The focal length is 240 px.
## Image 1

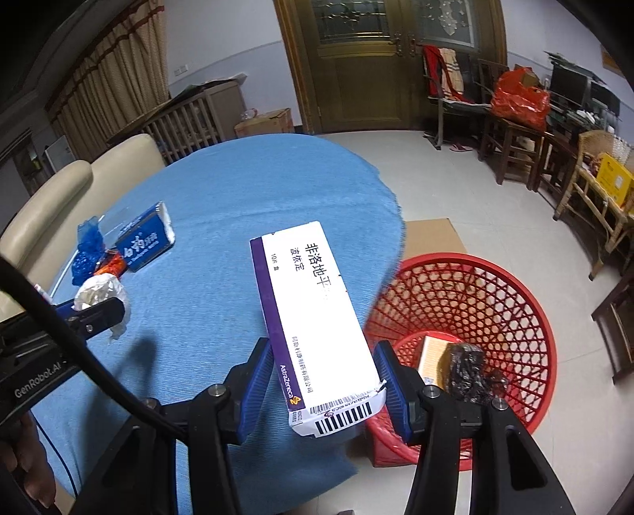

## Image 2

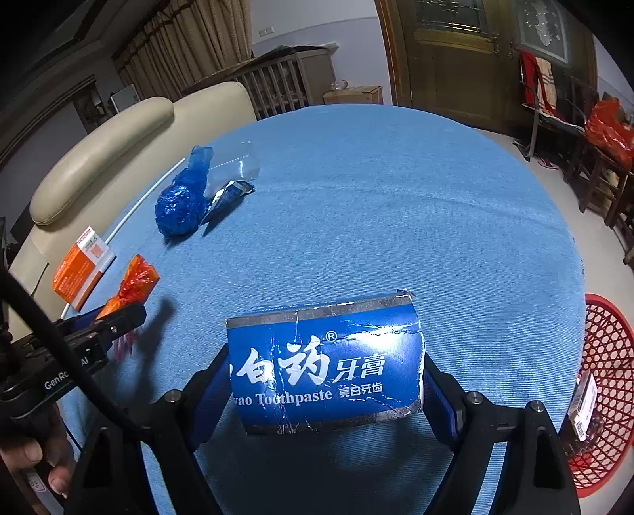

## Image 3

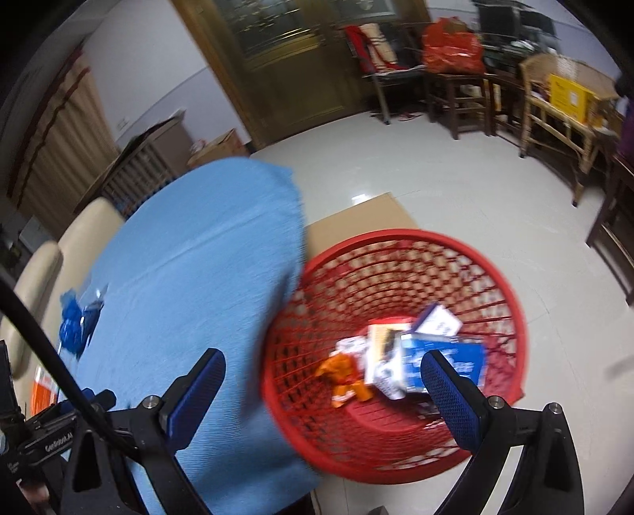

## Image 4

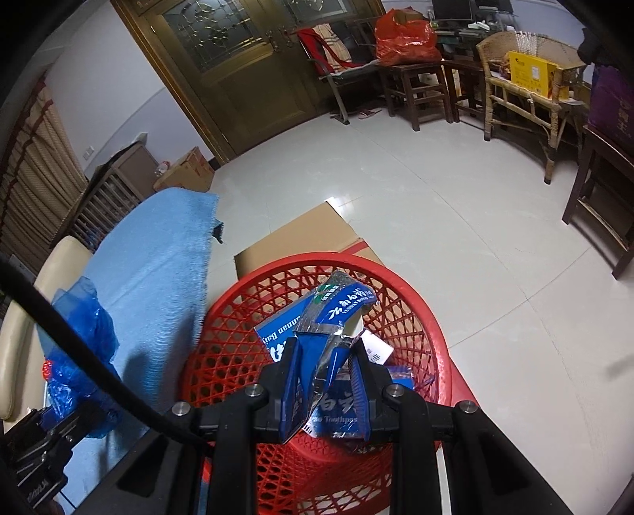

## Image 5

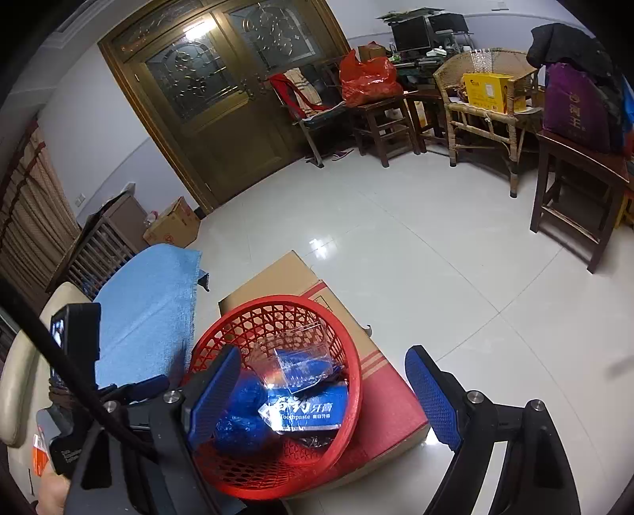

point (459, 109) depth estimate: 92.8cm
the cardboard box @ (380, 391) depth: 29.7cm
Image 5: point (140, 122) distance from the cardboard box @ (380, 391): 276.3cm
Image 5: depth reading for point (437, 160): 138.4cm
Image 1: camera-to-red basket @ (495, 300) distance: 24.7cm
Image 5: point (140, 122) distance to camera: 150.7cm
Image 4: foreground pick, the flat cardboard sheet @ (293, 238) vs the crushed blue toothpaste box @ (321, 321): the crushed blue toothpaste box
